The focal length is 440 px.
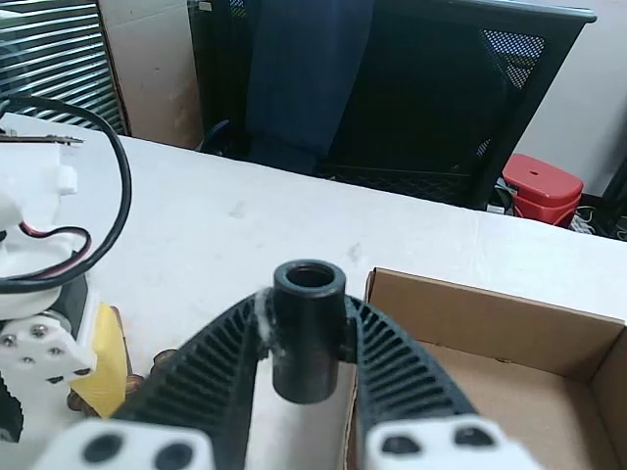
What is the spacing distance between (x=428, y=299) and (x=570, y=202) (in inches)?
66.28

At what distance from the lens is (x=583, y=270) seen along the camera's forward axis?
403 mm

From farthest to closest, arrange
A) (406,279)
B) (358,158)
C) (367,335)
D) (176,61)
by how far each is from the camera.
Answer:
(176,61)
(358,158)
(406,279)
(367,335)

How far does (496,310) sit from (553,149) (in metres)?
2.484

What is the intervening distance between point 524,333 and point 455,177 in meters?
0.512

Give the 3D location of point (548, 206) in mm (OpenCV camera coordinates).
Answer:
(815, -106, 1602)

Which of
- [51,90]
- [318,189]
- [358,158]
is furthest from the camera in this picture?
[51,90]

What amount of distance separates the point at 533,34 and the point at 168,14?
1354mm

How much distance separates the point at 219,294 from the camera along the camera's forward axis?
0.310m

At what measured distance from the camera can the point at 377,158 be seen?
0.703 meters

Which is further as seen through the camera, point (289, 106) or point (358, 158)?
point (358, 158)

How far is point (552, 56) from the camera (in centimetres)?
54.2

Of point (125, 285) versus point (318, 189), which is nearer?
point (125, 285)

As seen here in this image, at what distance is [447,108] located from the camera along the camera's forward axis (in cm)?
62.9

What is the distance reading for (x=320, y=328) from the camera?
117mm

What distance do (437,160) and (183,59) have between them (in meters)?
1.295

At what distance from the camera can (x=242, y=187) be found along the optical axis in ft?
1.448

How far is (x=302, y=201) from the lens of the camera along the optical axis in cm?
43.5

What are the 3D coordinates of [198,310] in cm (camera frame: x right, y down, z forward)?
(-8.2, 5.0, 29.3)

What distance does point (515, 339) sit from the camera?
0.927ft

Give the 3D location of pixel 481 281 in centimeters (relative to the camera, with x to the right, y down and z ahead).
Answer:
(13.2, 3.8, 36.6)

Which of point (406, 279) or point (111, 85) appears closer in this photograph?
point (406, 279)

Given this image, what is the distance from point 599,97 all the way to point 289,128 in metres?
2.321
